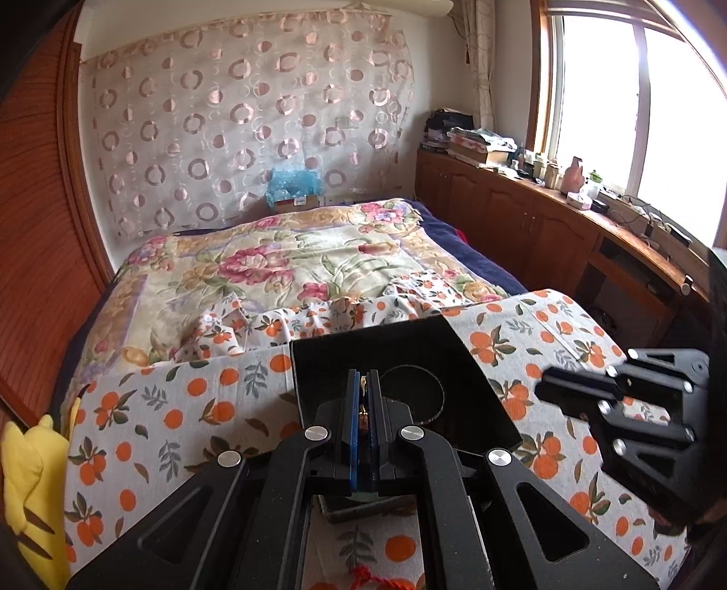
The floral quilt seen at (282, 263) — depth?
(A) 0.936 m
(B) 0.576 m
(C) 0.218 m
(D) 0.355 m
(A) 0.936 m
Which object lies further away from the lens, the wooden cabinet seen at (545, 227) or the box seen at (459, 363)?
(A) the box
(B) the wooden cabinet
(B) the wooden cabinet
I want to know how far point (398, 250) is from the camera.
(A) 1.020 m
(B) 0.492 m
(A) 1.020 m
